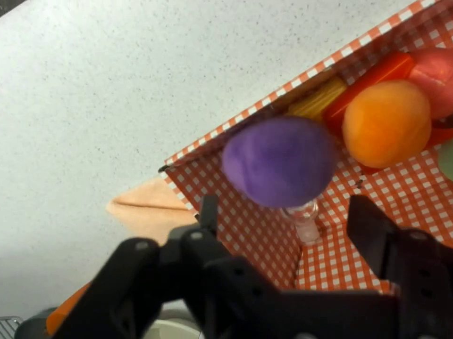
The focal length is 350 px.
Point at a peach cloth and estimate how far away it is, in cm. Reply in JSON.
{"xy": [150, 205], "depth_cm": 39.9}
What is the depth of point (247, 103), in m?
0.326
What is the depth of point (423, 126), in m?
0.207
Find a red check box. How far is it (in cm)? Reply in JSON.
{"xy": [261, 238], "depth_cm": 31.3}
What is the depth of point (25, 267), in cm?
54.6
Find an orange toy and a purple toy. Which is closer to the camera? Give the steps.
Orange toy: at (386, 124), depth ≈ 20.7 cm
Purple toy: at (280, 159), depth ≈ 22.9 cm
Compare the depths: 20.7 < 22.9
Answer: orange toy
